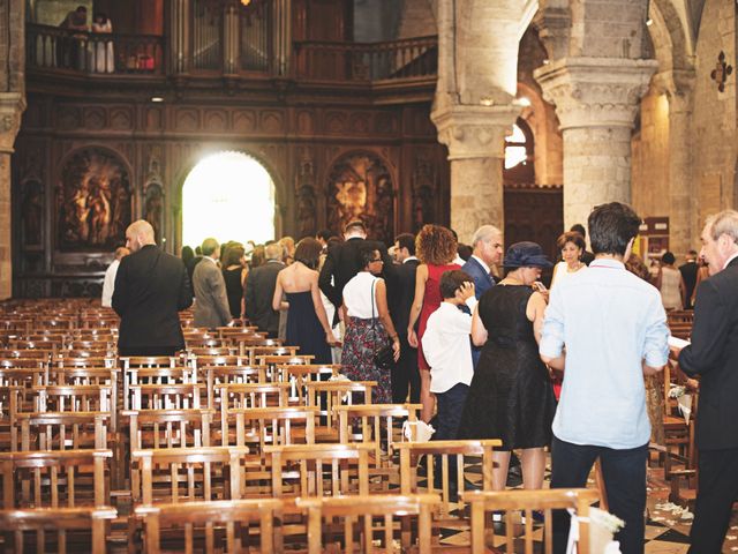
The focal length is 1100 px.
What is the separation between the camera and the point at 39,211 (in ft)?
74.3

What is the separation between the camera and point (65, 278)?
22.7 metres

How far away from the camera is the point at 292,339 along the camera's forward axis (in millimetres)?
10672

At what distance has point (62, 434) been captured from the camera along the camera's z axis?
5.65 meters

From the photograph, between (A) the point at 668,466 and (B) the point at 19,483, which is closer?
(B) the point at 19,483

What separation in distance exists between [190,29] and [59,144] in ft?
12.0

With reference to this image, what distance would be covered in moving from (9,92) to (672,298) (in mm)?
11931

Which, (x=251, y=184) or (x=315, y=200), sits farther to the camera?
(x=251, y=184)

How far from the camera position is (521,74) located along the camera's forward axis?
2947cm

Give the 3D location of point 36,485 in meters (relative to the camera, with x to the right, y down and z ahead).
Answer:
(-1.41, 0.88, 4.63)

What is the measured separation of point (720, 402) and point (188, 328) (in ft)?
26.5

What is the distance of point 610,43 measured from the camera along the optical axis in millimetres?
13539

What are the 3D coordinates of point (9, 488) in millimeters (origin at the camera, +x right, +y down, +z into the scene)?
(-1412, 832, 4309)

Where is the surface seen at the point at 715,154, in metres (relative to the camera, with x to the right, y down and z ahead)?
(6.94, -2.46, 21.95)

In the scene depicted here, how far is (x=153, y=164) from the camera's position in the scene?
23.1 meters

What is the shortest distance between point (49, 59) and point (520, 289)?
60.8 ft

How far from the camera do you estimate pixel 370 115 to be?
2388 centimetres

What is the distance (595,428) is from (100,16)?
72.6 feet

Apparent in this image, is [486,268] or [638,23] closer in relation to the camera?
[486,268]

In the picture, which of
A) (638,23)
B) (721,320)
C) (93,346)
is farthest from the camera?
(638,23)

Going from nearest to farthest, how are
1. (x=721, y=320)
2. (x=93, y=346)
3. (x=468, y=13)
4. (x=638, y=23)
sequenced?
(x=721, y=320) → (x=93, y=346) → (x=638, y=23) → (x=468, y=13)

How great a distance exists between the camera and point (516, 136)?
30.7 meters

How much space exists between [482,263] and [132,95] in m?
16.1
